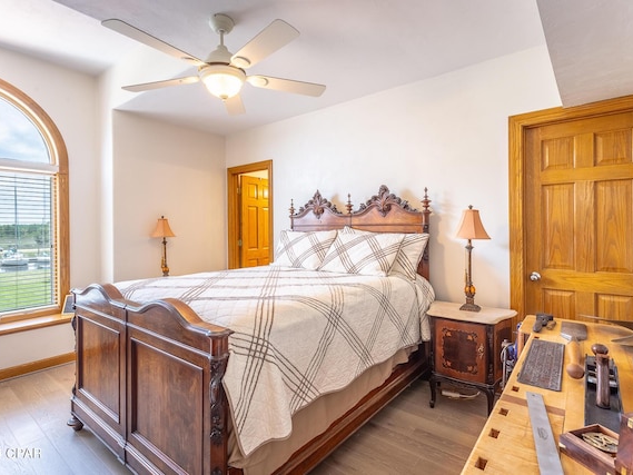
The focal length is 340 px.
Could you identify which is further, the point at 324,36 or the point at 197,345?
the point at 324,36

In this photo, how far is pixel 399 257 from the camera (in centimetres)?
290

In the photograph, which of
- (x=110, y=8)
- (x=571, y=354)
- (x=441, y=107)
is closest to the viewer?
(x=571, y=354)

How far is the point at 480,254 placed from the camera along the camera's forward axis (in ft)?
9.30

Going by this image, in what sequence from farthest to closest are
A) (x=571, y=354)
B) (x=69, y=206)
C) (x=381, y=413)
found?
(x=69, y=206), (x=381, y=413), (x=571, y=354)

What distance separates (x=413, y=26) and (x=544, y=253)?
1953 millimetres

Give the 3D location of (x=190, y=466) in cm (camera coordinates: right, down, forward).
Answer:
(-54, 98, 144)

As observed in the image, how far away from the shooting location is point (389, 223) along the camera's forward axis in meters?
3.24

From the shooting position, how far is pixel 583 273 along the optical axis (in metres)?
2.49

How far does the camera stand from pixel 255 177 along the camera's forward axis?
5.20 meters

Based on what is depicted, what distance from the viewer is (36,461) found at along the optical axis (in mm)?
1974

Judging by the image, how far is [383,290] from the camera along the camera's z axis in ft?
7.82

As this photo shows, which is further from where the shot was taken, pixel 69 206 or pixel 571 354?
pixel 69 206

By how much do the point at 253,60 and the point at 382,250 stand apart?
1704 millimetres

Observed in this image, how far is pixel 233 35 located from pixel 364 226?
197cm

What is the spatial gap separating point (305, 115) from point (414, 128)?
1396mm

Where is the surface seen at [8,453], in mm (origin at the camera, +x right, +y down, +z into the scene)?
(-1858, 1301, 2046)

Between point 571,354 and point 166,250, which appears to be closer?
point 571,354

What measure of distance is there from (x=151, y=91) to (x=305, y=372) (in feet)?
9.75

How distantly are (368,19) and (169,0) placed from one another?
4.03 ft

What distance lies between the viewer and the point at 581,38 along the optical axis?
5.04 feet

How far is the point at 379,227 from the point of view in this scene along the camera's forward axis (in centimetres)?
330

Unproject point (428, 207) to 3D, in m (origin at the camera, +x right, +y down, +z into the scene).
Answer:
(1.01, -0.27, 3.05)
